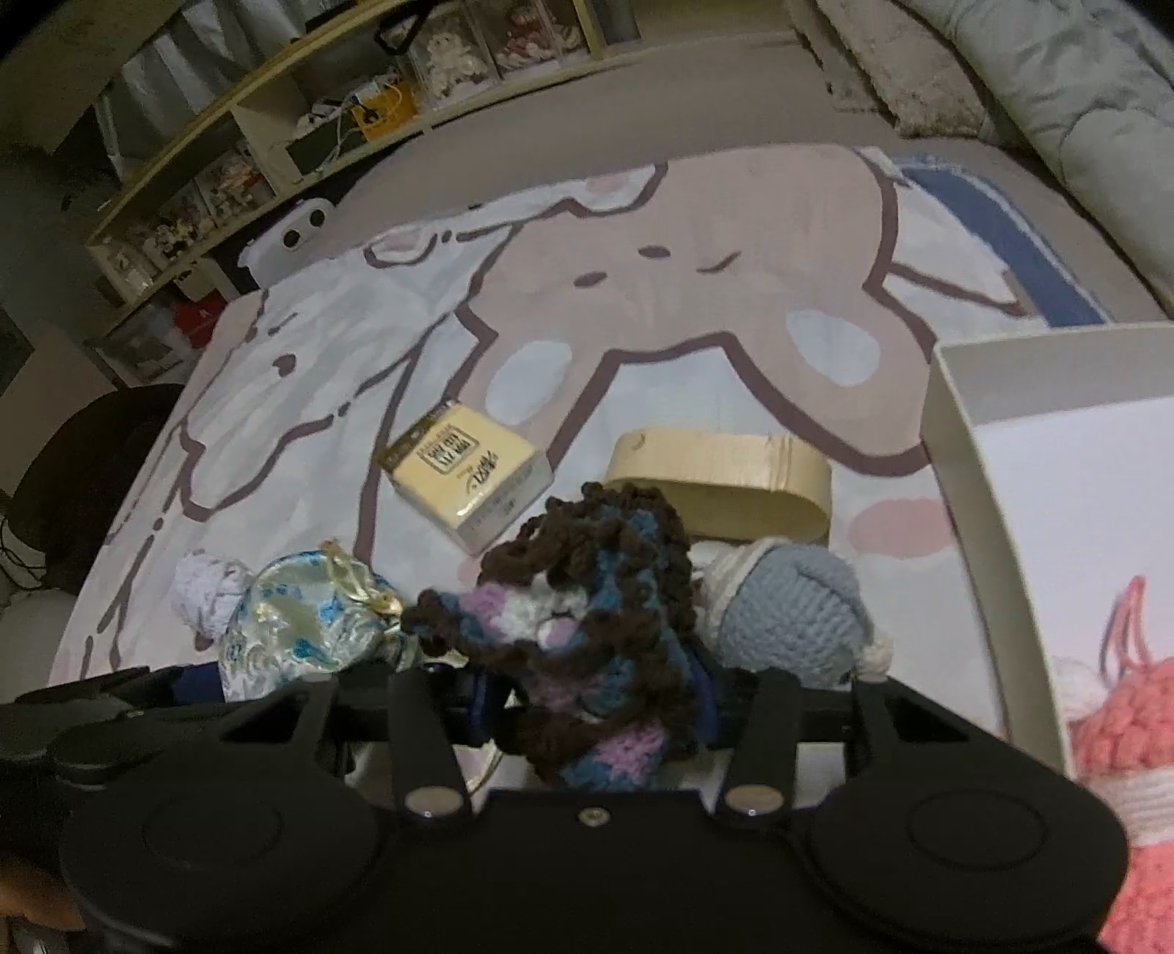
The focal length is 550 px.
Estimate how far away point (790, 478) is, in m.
0.18
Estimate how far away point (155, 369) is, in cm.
125.8
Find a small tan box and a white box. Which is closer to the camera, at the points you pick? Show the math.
Small tan box: pixel (458, 465), depth: about 23.8 cm
White box: pixel (1049, 435), depth: about 18.3 cm
Compare the depths: 18.3 < 23.8
Closer to the camera: white box
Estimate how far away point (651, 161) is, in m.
0.47
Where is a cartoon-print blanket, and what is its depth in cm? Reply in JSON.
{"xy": [768, 289], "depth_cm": 28.8}
